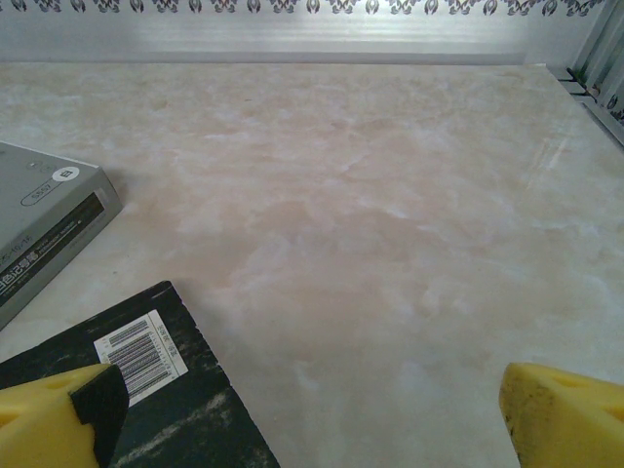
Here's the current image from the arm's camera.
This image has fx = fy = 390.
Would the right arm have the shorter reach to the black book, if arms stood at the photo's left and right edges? no
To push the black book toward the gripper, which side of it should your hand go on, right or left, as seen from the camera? left
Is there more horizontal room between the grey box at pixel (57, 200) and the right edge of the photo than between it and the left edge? yes
